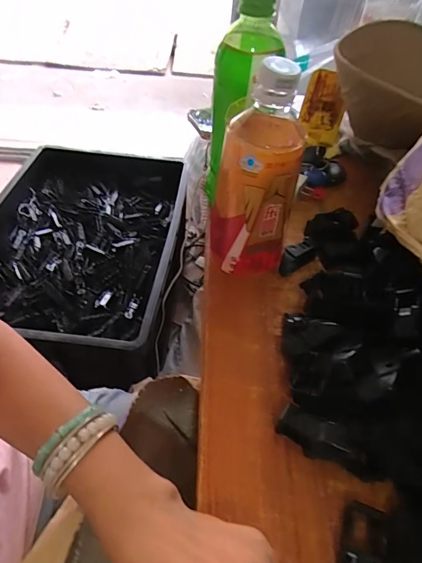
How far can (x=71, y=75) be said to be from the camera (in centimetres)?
201.1

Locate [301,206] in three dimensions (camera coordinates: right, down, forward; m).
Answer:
(0.107, -0.089, 0.471)

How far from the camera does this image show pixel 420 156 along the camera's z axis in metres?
0.316

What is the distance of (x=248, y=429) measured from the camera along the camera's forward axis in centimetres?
29.4

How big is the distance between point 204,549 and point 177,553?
14mm

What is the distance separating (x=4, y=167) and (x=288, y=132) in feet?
4.923

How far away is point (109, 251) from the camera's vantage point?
2.851 feet

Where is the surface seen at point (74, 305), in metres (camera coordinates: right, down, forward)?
(-0.267, 0.048, 0.777)

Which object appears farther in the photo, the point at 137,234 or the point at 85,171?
the point at 85,171

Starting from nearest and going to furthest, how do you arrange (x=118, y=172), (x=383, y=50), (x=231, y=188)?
(x=231, y=188)
(x=383, y=50)
(x=118, y=172)

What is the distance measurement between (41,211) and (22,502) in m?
0.753

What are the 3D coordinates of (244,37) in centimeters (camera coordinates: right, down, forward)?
(3.1, -22.1, 35.9)

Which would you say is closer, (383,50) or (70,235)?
(383,50)

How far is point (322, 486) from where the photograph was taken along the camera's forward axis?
0.274 metres

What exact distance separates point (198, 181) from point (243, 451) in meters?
1.011

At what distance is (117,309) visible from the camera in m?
0.779

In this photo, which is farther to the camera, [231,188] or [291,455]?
[231,188]

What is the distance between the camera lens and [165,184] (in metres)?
1.031

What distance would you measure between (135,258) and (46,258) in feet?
0.613

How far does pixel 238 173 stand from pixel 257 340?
0.143 m

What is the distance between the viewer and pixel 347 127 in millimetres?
564

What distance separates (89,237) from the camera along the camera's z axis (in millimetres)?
894

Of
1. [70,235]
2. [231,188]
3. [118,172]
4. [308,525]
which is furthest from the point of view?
[118,172]
